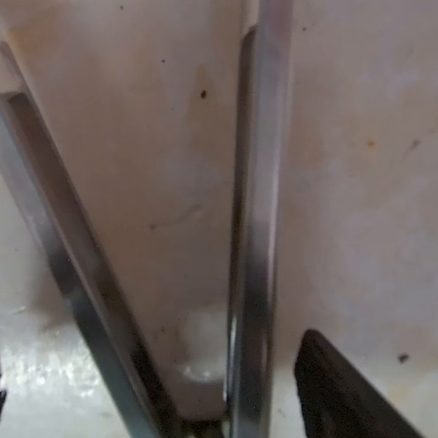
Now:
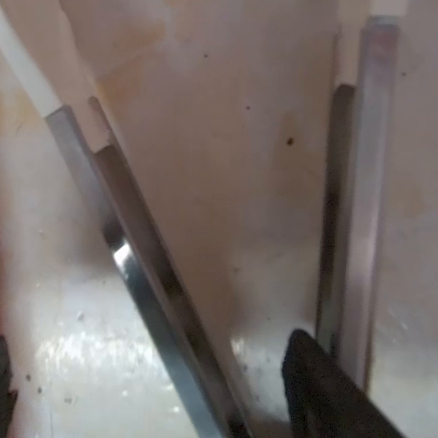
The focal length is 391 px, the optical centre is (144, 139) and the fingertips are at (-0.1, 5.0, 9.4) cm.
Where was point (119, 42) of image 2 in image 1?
out of view
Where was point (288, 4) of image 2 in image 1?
out of view
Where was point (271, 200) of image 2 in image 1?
[186, 153]
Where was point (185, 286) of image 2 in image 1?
[101, 245]
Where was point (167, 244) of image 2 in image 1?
[82, 201]
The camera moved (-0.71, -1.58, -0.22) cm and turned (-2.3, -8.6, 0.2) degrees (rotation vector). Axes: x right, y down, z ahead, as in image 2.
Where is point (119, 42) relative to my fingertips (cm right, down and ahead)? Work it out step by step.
Same point in image 1: out of view, so can't triangulate
Estimated depth ≈ 10.8 cm
Right of the camera ≈ -0.7 cm
Down from the camera ≈ -2.5 cm
Offset = (right, down, depth) - fingertips = (-0.7, -2.5, 10.8) - (-0.1, 5.0, 9.4) = (-0.6, -7.5, 1.4) cm
If I closed now, would that point be between the fingertips? no
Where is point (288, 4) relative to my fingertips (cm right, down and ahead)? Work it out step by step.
Same point in image 1: out of view, so can't triangulate
Estimated depth ≈ 9.8 cm
Right of the camera ≈ 3.6 cm
Down from the camera ≈ -3.2 cm
Offset = (right, down, depth) - fingertips = (3.6, -3.2, 9.8) - (-0.1, 5.0, 9.4) = (3.7, -8.2, 0.4) cm
If I closed now, would that point be between the fingertips? no
